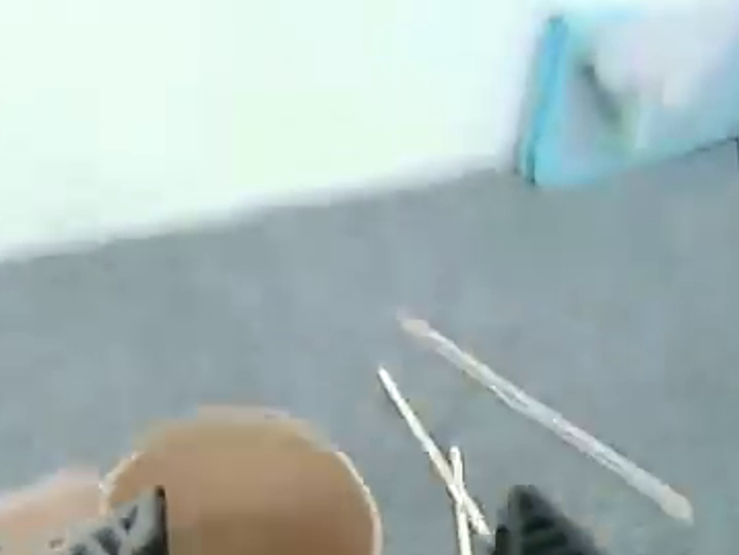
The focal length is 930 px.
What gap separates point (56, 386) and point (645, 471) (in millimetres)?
314

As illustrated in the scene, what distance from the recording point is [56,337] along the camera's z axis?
49.2 centimetres

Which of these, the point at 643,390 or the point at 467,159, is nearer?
the point at 643,390

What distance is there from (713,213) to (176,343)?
1.258 feet

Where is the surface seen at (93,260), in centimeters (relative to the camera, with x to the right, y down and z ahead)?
(-16.1, -1.0, 53.6)

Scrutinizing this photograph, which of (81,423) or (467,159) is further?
(467,159)

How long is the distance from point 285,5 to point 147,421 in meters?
0.264

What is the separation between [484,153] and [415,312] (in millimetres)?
223

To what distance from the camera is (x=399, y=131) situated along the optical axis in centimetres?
67.8

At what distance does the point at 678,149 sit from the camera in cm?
76.0

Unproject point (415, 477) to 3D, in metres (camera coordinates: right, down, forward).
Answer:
(0.024, 0.102, 0.474)

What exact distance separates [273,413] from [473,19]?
0.314m

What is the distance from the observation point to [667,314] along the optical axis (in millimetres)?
597

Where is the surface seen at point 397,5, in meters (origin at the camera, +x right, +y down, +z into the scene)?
(0.016, -0.170, 0.610)

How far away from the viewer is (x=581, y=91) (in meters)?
0.689

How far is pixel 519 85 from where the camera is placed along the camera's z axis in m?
0.709

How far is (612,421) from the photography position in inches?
20.78

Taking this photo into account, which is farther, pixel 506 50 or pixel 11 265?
pixel 506 50

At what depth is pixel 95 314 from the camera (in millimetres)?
509

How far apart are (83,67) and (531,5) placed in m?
0.311

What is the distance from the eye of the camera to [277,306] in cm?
53.8
